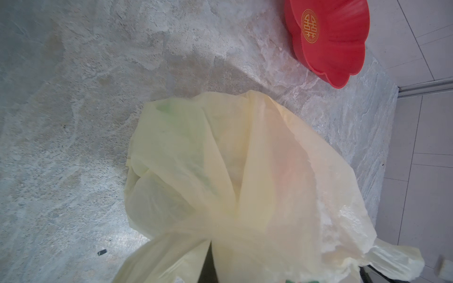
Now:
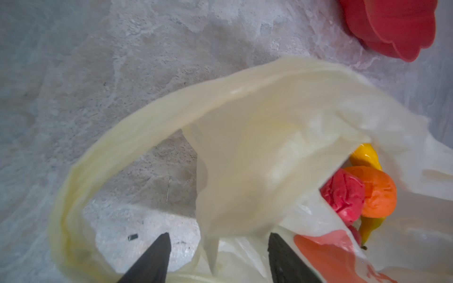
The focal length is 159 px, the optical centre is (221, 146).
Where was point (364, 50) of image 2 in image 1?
[309, 71]
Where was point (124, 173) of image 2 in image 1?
[90, 202]
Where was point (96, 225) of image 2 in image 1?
[67, 247]
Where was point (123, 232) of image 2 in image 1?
[93, 250]
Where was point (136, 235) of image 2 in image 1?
[105, 250]
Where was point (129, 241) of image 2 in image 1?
[99, 255]
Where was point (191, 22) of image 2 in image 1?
[146, 61]
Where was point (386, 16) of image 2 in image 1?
[330, 40]
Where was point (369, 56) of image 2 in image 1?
[314, 77]
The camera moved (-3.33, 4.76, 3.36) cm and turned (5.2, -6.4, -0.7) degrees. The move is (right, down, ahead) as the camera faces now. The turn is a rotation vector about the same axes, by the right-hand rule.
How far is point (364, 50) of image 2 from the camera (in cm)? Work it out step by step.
Match in image 1: (309, 71)
Lens distortion: small, but non-square pixels can throw off triangulation
Depth: about 27.6 cm
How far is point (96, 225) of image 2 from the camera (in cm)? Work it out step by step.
Match in image 1: (67, 247)
Lens distortion: small, but non-square pixels can throw off triangulation
Depth: about 13.9 cm
